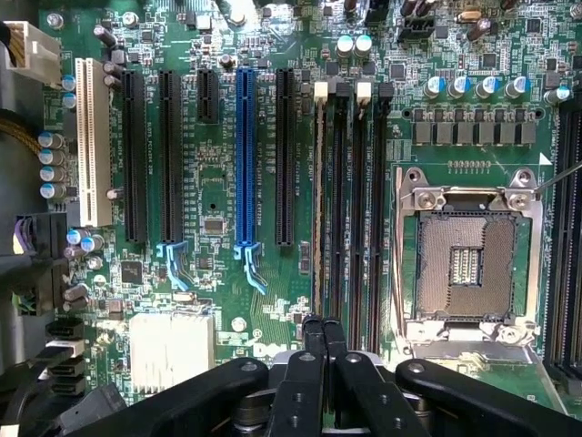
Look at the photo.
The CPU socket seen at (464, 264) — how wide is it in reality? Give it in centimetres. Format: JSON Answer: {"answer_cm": 8}
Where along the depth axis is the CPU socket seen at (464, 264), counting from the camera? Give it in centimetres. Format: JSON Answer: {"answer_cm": 19}
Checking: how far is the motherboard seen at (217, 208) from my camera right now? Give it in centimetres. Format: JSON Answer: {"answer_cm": 20}
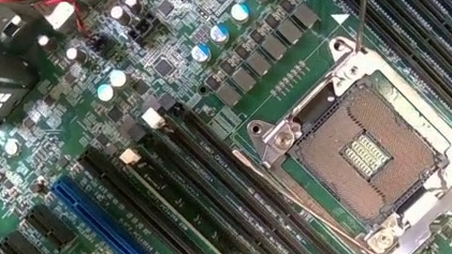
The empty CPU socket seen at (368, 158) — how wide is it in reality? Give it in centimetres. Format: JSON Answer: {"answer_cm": 6}
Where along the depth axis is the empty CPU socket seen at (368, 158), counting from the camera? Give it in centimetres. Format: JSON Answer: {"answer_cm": 21}
